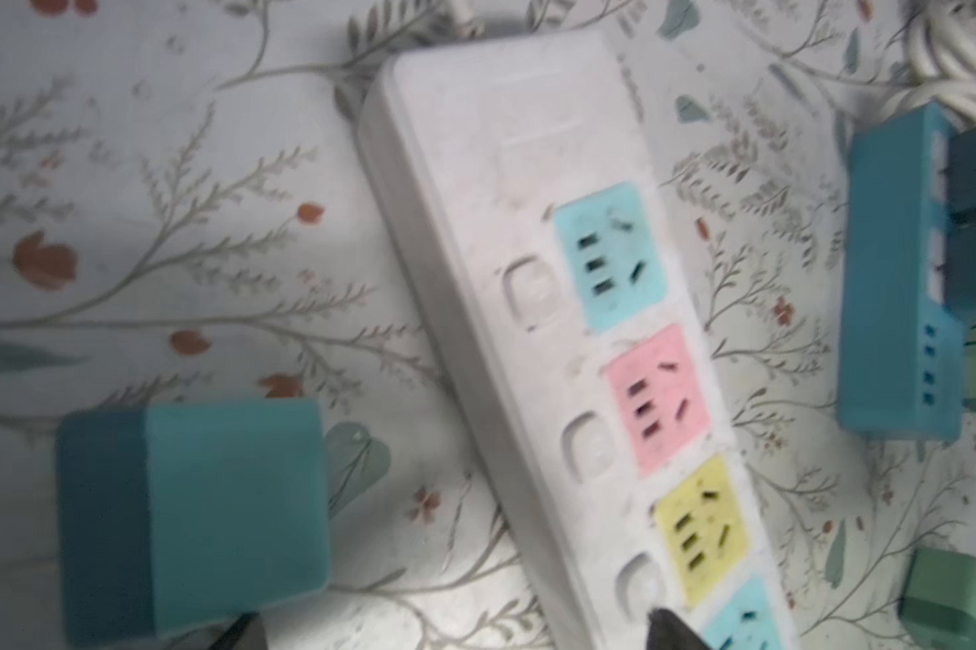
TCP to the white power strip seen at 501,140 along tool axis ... 6.6 centimeters
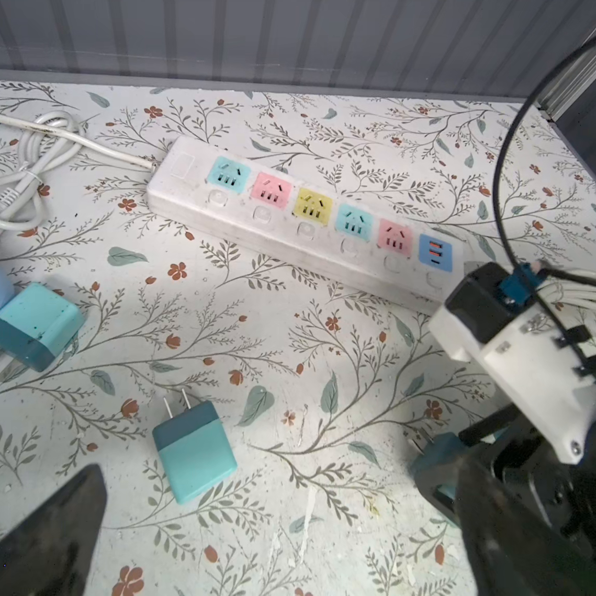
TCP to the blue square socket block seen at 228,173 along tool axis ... 27.8 centimeters
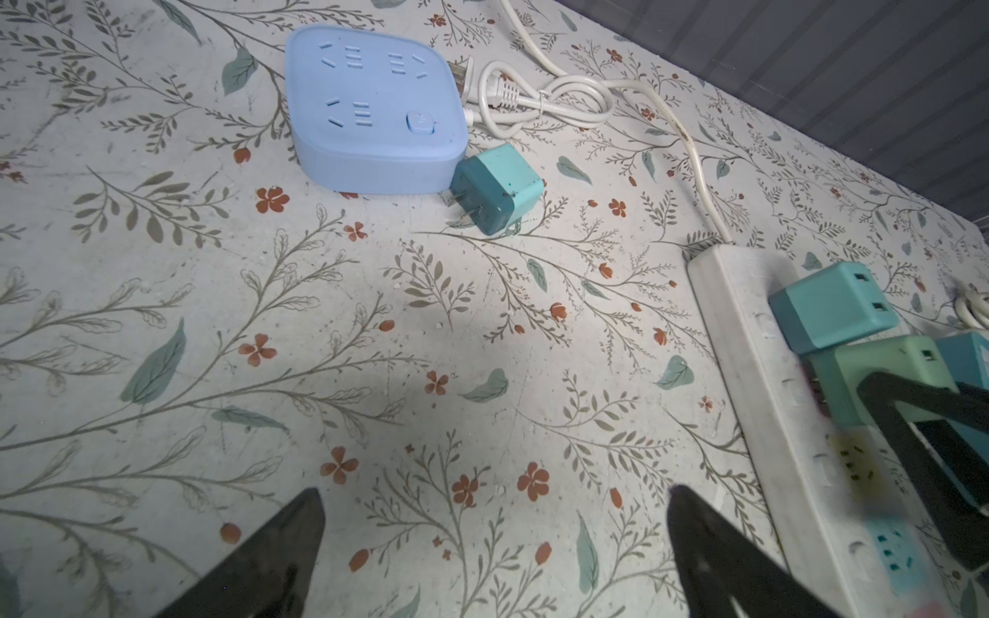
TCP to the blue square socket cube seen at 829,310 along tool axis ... 12.2 centimeters
